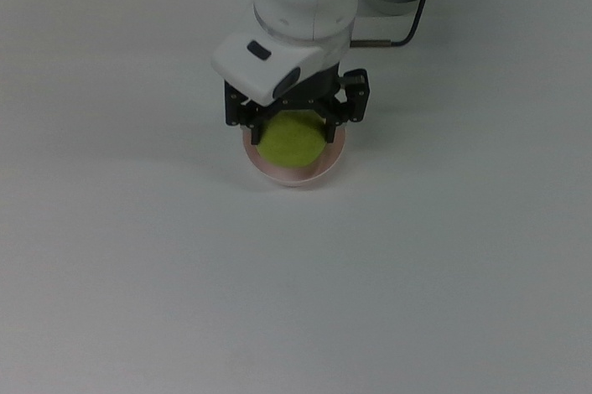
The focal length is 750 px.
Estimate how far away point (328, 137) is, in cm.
80.4
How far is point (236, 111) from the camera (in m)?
0.741
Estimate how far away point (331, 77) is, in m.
0.681
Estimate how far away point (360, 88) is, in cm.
73.1
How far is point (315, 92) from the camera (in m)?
0.684
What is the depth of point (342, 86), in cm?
73.4
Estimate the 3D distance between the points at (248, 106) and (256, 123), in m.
0.022
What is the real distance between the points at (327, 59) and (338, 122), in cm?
15.4
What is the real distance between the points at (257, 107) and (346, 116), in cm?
9.4
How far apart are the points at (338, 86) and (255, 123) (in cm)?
9.8
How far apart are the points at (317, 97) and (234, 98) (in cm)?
8.4
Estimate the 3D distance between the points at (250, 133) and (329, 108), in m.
0.094
